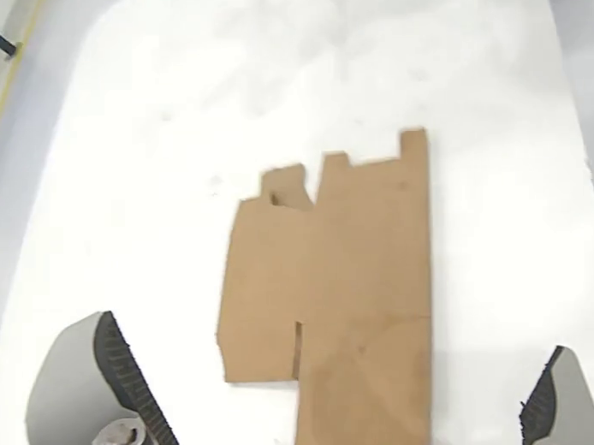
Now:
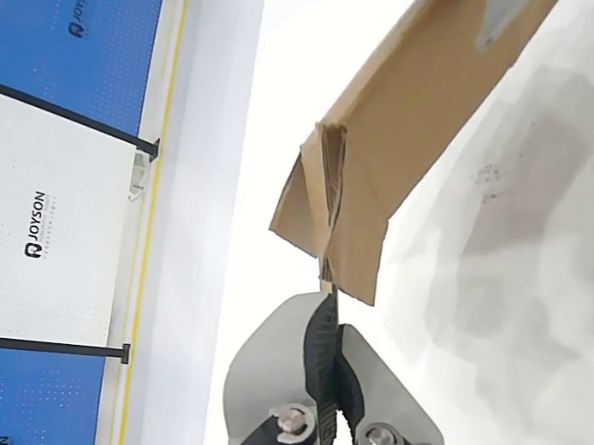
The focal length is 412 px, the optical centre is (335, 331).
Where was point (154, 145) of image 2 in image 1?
out of view
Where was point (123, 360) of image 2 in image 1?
out of view
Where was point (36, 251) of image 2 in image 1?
out of view
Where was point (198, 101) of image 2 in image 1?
[14, 169]
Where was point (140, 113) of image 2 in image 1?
out of view
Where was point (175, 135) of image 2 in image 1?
out of view
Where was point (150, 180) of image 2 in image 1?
out of view
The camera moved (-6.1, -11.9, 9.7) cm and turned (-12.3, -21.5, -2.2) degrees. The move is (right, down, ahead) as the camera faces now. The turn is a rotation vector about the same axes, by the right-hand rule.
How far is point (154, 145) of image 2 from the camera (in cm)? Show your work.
Same point in image 1: out of view, so can't triangulate
Depth ≈ 258.1 cm
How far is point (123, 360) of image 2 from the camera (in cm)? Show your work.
Same point in image 1: out of view, so can't triangulate
Depth ≈ 257.3 cm
